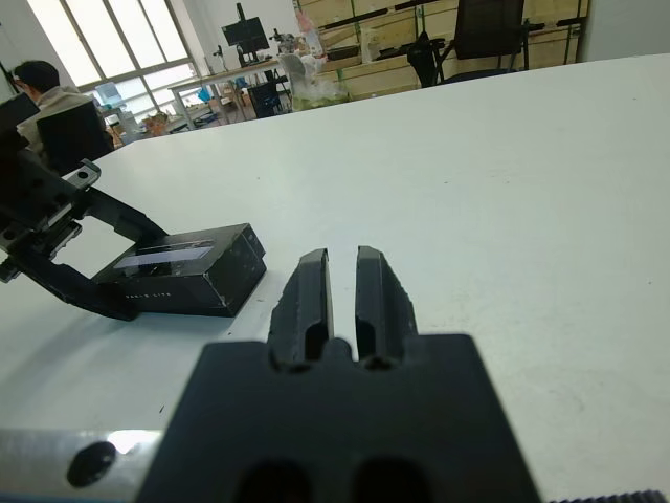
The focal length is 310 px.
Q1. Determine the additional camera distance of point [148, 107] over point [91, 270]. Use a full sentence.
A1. Compared with point [91, 270], point [148, 107] is farther from the lens by 12 feet.

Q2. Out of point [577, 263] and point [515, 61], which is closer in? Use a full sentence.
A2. Comparing how far point [577, 263] and point [515, 61] are from the camera, the nearer is point [577, 263].

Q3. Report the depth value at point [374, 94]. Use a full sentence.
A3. The estimated depth of point [374, 94] from the camera is 8 feet.

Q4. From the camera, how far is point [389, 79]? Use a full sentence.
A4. Measured from the camera, point [389, 79] is 8 feet away.

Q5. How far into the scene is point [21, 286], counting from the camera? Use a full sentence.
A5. The distance between the lens and point [21, 286] is 1 foot.

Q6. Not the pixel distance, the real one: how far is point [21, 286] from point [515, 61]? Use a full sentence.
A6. The vector from point [21, 286] to point [515, 61] has a length of 8 feet.

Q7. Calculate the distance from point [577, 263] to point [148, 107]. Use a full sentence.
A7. The Euclidean distance from point [577, 263] to point [148, 107] measures 17 feet.

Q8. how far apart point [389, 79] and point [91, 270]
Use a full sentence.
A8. The distance from point [389, 79] to point [91, 270] is 8 feet.

